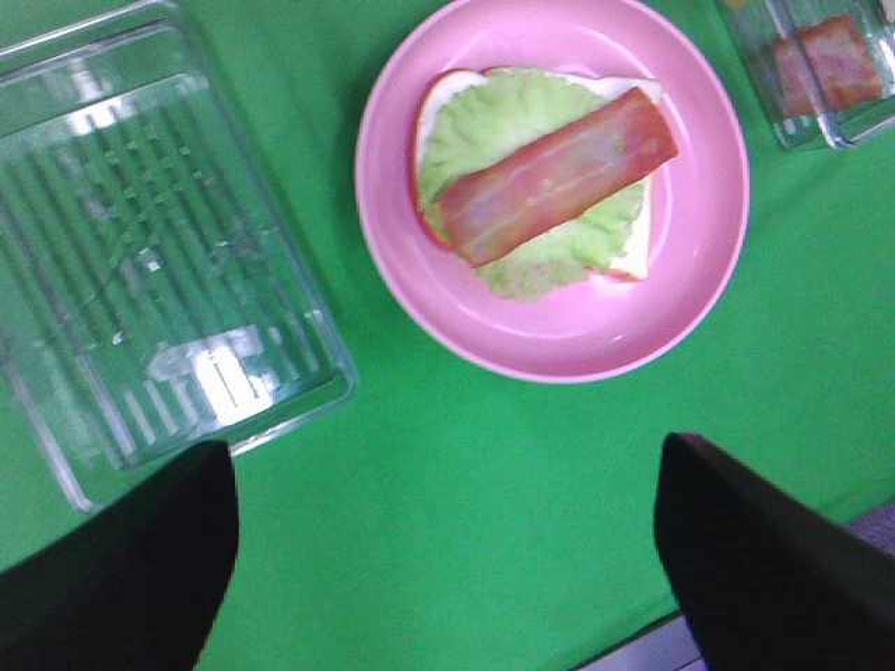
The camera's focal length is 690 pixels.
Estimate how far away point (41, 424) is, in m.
0.30
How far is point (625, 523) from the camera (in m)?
0.40
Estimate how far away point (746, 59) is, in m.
0.40
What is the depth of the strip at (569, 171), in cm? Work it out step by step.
Physical size ≈ 12.3 cm
Opposite edges: (448, 233), (664, 123)
Size in pixels = √((664 − 448)² + (233 − 123)²) = 242 px
Distance = focal length × physical size ÷ size in pixels = 690 × 12.3 ÷ 242 = 35.1 cm
